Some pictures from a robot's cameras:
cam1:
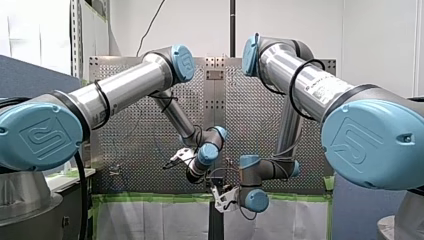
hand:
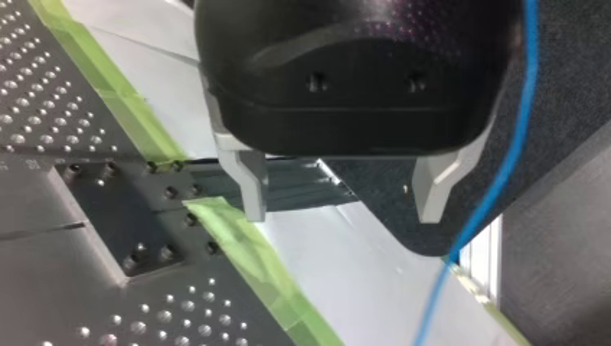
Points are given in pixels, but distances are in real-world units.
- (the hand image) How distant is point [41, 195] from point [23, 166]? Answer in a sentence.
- Measured point to point, point [23, 166] and point [41, 195] are 0.026 meters apart.
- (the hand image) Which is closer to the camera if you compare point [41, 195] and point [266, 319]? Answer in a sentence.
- Of point [41, 195] and point [266, 319], nearest the camera position is point [41, 195].
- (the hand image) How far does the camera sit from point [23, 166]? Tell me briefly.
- The depth of point [23, 166] is 0.287 meters.
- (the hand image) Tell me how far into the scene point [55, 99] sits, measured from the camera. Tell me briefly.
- The range from the camera to point [55, 99] is 0.356 meters.
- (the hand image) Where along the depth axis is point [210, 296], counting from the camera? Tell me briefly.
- Point [210, 296] lies at roughly 0.312 meters from the camera.
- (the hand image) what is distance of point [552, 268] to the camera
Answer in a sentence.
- The estimated depth of point [552, 268] from the camera is 0.724 meters.
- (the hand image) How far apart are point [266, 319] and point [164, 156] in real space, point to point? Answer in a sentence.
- Taking depth into account, point [266, 319] and point [164, 156] are 0.175 meters apart.
